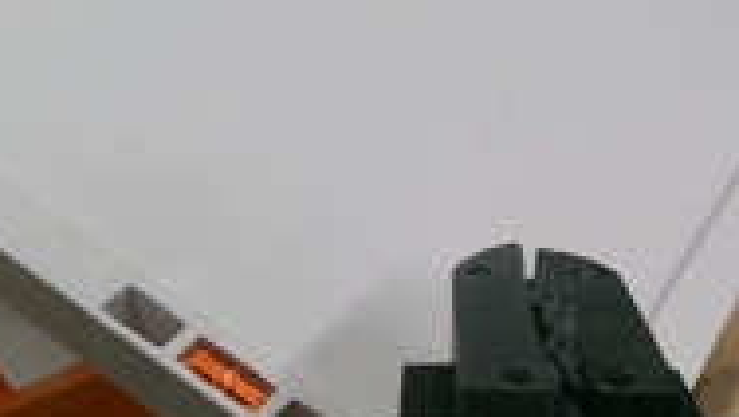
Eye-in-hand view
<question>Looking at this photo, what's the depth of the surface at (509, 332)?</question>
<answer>85 millimeters, roughly.</answer>
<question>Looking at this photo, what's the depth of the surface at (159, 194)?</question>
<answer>136 millimeters, roughly.</answer>
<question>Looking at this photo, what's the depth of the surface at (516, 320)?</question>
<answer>88 millimeters, roughly.</answer>
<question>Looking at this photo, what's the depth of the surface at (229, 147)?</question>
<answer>145 millimeters, roughly.</answer>
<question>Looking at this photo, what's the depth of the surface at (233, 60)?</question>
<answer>161 millimeters, roughly.</answer>
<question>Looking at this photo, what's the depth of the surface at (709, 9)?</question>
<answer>191 millimeters, roughly.</answer>
